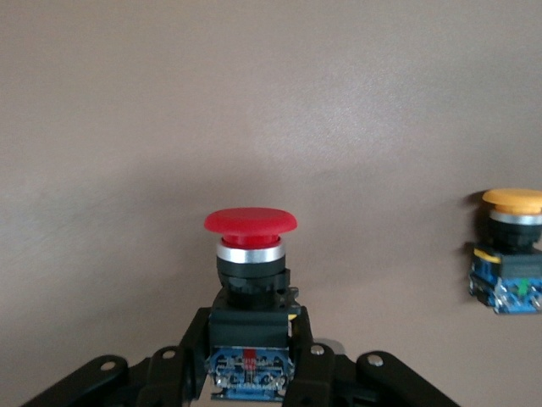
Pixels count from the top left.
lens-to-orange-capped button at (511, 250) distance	8.2 in
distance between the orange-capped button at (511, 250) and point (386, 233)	3.0 in
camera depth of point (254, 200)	8.7 in
